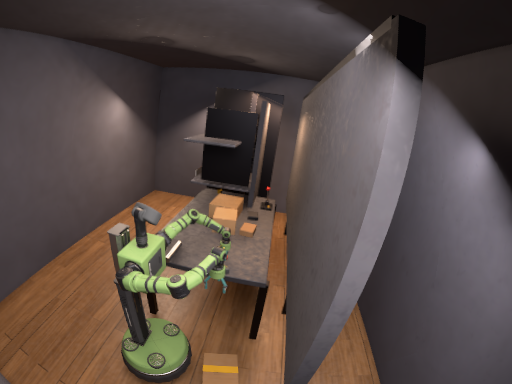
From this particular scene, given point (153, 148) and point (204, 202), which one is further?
point (153, 148)

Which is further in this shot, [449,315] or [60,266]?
[60,266]

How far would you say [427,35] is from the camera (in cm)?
106.1

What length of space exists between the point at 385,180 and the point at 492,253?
1.030 metres

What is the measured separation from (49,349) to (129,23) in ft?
9.996

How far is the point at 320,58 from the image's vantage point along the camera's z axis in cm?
245.2

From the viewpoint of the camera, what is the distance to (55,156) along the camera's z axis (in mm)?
2124

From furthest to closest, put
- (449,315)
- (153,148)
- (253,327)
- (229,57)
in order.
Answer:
(153,148)
(229,57)
(253,327)
(449,315)

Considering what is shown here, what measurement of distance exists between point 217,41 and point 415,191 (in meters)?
2.579

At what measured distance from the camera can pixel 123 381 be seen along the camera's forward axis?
1.207 metres

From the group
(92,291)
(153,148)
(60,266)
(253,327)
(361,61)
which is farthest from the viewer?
(153,148)

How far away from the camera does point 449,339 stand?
0.917m

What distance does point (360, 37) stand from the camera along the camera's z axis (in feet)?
5.003

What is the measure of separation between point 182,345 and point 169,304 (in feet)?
2.387

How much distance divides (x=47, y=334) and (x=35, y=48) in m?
2.811

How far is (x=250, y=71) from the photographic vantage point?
4086mm

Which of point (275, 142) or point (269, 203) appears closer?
point (269, 203)

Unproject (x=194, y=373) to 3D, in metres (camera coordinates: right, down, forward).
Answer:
(-0.489, 1.443, 1.461)

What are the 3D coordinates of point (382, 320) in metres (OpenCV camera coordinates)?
(1.202, 1.221, 1.808)

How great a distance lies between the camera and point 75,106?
2272 millimetres

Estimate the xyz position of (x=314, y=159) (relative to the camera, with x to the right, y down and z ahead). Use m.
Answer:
(0.422, -0.234, 1.668)

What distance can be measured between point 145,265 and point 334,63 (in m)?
2.879

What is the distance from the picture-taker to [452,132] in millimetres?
1293
